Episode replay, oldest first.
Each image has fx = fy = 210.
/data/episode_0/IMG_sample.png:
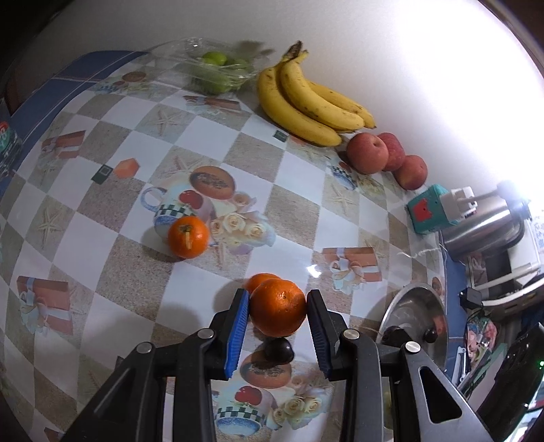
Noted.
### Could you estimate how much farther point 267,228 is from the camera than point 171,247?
The distance from the camera to point 267,228 exceeds that to point 171,247 by 62 millimetres.

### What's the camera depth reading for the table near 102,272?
Measured from the camera, the table near 102,272 is 141 millimetres away.

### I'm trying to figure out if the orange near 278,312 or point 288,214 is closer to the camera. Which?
Between the orange near 278,312 and point 288,214, the one that comes first in depth is the orange near 278,312.

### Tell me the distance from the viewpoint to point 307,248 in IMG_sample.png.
The camera is separated from point 307,248 in IMG_sample.png by 233 millimetres.

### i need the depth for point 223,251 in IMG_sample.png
The range from the camera to point 223,251 in IMG_sample.png is 196 millimetres.

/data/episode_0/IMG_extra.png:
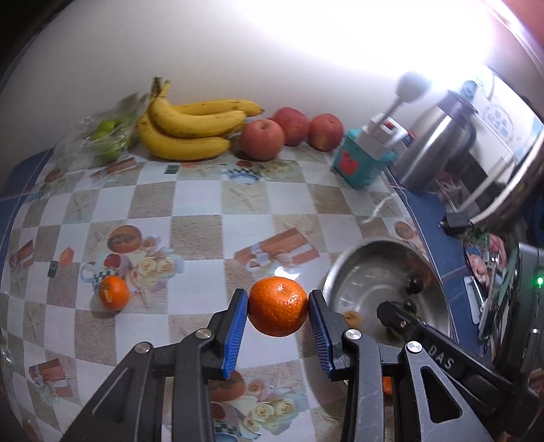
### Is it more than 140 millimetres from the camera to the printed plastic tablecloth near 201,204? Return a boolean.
True

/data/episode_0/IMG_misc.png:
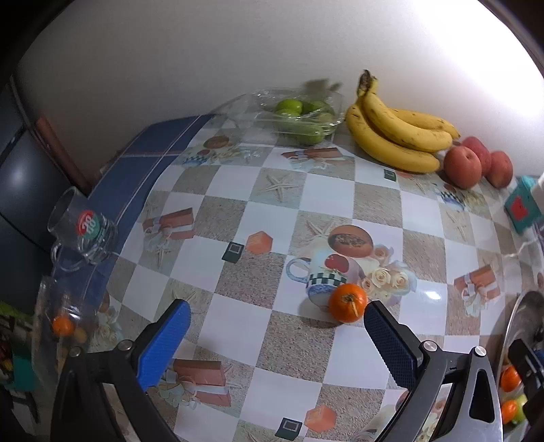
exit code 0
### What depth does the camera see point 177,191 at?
From the viewpoint of this photo, point 177,191 is 292 millimetres away.

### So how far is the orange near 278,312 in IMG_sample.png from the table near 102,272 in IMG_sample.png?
Taking depth into account, the orange near 278,312 in IMG_sample.png and the table near 102,272 in IMG_sample.png are 163 millimetres apart.

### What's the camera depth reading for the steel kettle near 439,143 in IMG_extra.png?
The range from the camera to the steel kettle near 439,143 in IMG_extra.png is 309 millimetres.

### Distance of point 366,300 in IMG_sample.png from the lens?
The camera is separated from point 366,300 in IMG_sample.png by 243 millimetres.

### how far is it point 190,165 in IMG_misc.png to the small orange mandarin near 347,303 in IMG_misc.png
A string stretched from point 190,165 in IMG_misc.png to the small orange mandarin near 347,303 in IMG_misc.png would measure 317 millimetres.

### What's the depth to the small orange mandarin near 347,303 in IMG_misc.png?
The small orange mandarin near 347,303 in IMG_misc.png is at a depth of 166 millimetres.

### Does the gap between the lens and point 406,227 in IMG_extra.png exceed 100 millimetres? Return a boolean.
True

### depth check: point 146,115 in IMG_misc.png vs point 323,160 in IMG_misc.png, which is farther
Of point 146,115 in IMG_misc.png and point 323,160 in IMG_misc.png, the more remote from the camera is point 146,115 in IMG_misc.png.

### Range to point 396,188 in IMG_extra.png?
The z-distance from the camera to point 396,188 in IMG_extra.png is 399 millimetres.

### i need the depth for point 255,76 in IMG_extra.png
Looking through the camera, point 255,76 in IMG_extra.png is about 313 millimetres away.

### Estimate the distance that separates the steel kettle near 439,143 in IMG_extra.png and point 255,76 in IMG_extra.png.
A string stretched from the steel kettle near 439,143 in IMG_extra.png to point 255,76 in IMG_extra.png would measure 406 millimetres.

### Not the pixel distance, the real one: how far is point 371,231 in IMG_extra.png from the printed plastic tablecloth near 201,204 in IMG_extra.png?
Measured in 3D, the distance from point 371,231 in IMG_extra.png to the printed plastic tablecloth near 201,204 in IMG_extra.png is 258 millimetres.

